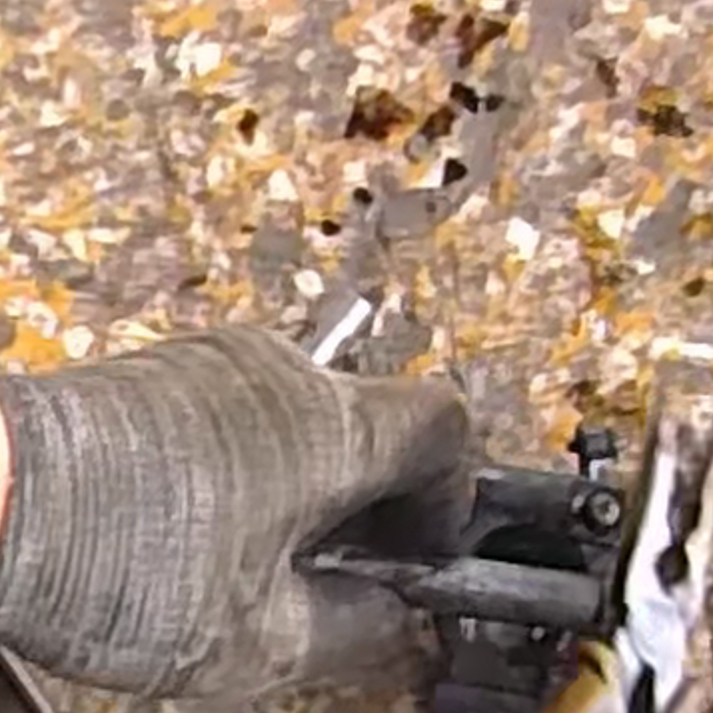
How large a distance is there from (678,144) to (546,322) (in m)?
0.072

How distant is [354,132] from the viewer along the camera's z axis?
49.1 cm

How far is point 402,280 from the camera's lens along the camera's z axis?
47.5 cm

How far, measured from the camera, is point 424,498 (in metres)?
0.363

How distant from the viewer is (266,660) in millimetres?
315

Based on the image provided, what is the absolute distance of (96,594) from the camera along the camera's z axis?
30.1 centimetres

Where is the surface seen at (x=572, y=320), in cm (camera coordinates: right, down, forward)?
(6.7, -1.1, 46.8)

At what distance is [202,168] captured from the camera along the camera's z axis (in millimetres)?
490

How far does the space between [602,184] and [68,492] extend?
23.9 centimetres

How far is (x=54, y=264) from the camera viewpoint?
1.589ft

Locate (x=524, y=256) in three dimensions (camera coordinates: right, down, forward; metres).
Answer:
(0.053, -0.031, 0.475)

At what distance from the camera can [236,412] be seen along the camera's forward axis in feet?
1.042

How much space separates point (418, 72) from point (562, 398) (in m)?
0.117

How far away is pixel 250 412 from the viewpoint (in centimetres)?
31.8

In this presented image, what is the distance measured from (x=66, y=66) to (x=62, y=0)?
0.023 metres

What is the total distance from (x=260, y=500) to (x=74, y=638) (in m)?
0.046

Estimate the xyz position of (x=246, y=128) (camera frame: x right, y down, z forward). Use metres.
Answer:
(-0.035, -0.072, 0.493)
